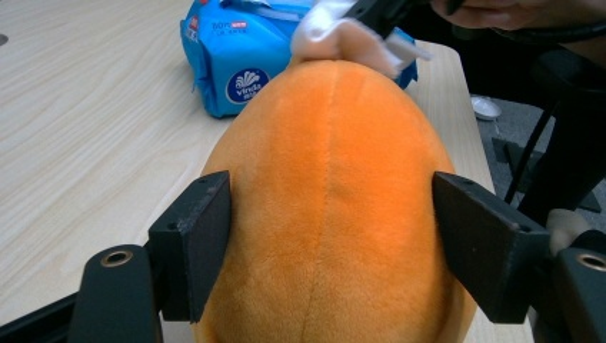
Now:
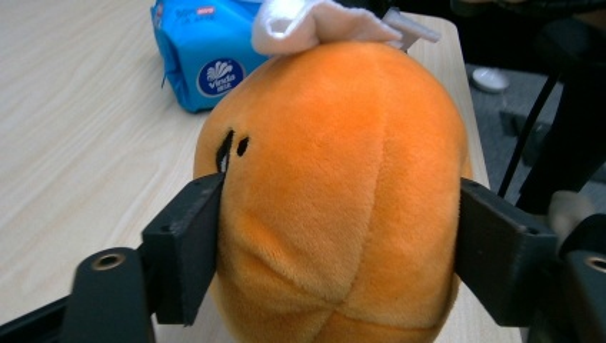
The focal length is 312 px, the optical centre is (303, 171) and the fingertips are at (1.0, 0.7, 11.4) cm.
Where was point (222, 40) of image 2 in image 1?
[252, 52]
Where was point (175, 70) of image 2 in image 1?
[206, 77]
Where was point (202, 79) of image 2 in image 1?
[230, 86]
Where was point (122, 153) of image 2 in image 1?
[151, 152]
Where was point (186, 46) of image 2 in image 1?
[219, 55]
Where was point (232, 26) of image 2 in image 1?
[262, 40]
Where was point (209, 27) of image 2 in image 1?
[241, 40]
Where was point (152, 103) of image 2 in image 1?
[178, 108]
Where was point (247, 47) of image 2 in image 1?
[275, 59]
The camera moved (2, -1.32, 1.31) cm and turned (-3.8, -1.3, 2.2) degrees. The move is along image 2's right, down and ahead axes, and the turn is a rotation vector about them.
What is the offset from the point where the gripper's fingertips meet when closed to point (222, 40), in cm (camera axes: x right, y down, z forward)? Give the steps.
In image 1: (252, 52)
Lens distortion: small
With the camera's turn undone = (252, 52) rotated by (3.8, 1.3, -2.2) degrees = (253, 30)
Parallax in x = 253 - 222 = 31 px
Pixels from centre = 253 - 303 = -50 px
Depth = (focal length * move right - pixels from centre * move ahead) / parallax = (312 * 2 - (-50) * 1.31) / 31 = (624 - (-65.5)) / 31 = 689.5 / 31 = 22.2 cm
Right of the camera = (x - centre x) * depth / focal length = (222 - 303) * 22.2 / 312 = -5.8 cm
Down from the camera = (y - centre y) * depth / focal length = (40 - 171) * 22.2 / 312 = -9.3 cm
Offset = (right, down, depth) - fingertips = (-5.8, -9.3, 22.2) - (1.0, 0.7, 11.4) = (-6.8, -10.0, 10.8) cm
Would closing now pinch that exact spot? no
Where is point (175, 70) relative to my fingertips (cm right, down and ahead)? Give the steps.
In image 1: (206, 77)
Lens distortion: small
With the camera's turn undone = (206, 77) rotated by (3.8, 1.3, -2.2) degrees = (208, 58)
Parallax in x = 208 - 175 = 33 px
Pixels from centre = 208 - 303 = -95 px
Depth = (focal length * move right - pixels from centre * move ahead) / parallax = (312 * 2 - (-95) * 1.31) / 33 = (624 - (-124.45)) / 33 = 748.45 / 33 = 22.7 cm
Right of the camera = (x - centre x) * depth / focal length = (175 - 303) * 22.7 / 312 = -9.3 cm
Down from the camera = (y - centre y) * depth / focal length = (70 - 171) * 22.7 / 312 = -7.3 cm
Offset = (right, down, depth) - fingertips = (-9.3, -7.3, 22.7) - (1.0, 0.7, 11.4) = (-10.3, -8.0, 11.3) cm
Would closing now pinch that exact spot? no
